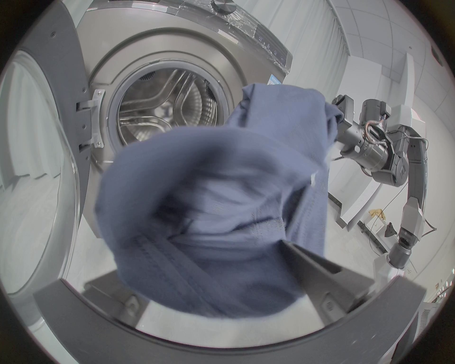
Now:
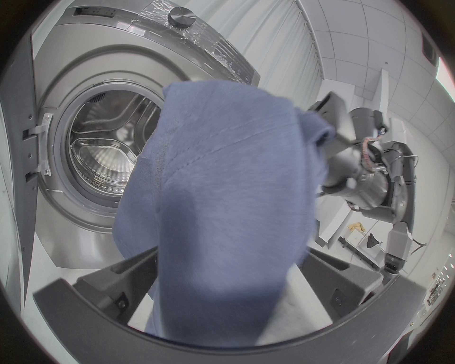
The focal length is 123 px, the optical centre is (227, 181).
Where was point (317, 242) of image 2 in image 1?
[338, 223]
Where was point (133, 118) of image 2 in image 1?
[171, 97]
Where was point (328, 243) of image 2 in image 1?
[348, 225]
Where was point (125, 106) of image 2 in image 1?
[163, 86]
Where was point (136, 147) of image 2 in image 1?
[174, 123]
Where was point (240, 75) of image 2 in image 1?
[276, 55]
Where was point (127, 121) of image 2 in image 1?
[165, 100]
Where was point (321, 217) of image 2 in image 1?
[344, 198]
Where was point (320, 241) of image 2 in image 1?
[340, 221]
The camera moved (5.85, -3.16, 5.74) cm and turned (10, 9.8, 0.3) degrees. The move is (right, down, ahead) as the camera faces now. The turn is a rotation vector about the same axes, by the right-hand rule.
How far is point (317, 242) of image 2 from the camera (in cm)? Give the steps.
In image 1: (338, 223)
Lens distortion: too large to triangulate
Estimated depth: about 133.3 cm
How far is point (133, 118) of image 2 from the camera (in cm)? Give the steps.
In image 1: (171, 97)
Lens distortion: too large to triangulate
Estimated depth: about 37.9 cm
